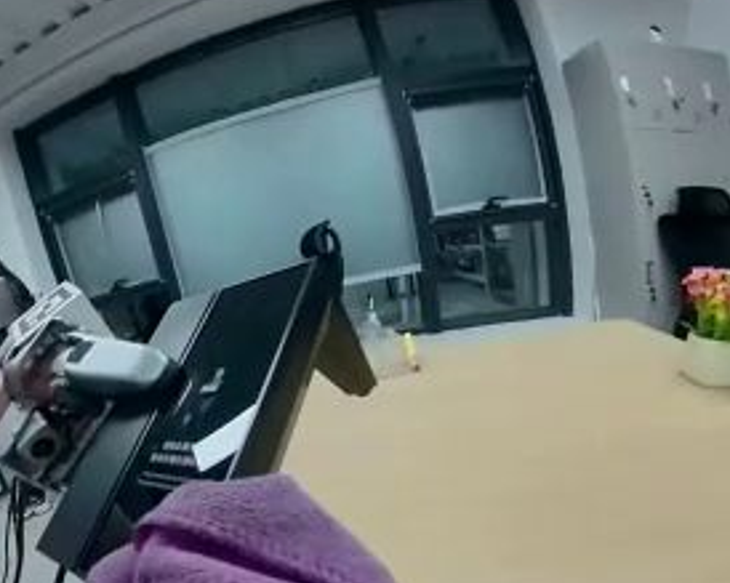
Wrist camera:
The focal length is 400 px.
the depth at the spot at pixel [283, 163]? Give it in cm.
About 254.4 cm.

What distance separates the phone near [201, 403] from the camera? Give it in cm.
About 17.7 cm.

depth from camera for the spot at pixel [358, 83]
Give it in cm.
About 255.0 cm.

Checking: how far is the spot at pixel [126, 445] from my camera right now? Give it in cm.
About 16.8 cm.

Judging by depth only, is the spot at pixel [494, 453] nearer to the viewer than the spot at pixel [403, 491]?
No.

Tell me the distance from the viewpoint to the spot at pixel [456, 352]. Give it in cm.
About 98.0 cm.

